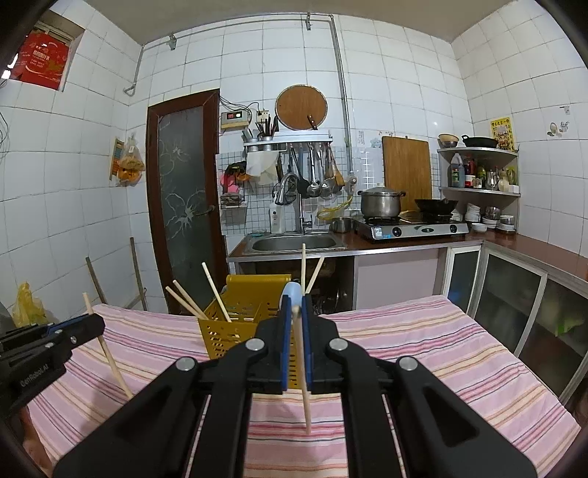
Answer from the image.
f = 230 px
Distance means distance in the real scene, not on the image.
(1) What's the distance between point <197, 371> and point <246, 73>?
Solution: 187.1 centimeters
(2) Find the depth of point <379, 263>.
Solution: 110.4 centimeters
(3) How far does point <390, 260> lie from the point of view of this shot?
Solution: 111.0 centimeters
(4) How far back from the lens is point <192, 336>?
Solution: 42.3 centimeters
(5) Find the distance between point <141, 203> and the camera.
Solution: 153.9 centimeters
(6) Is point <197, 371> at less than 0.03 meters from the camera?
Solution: no
